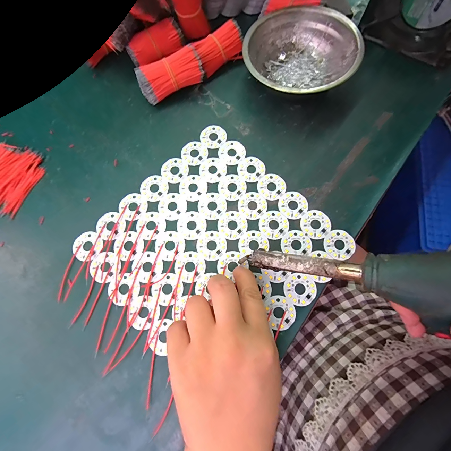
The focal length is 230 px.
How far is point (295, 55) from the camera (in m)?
0.25
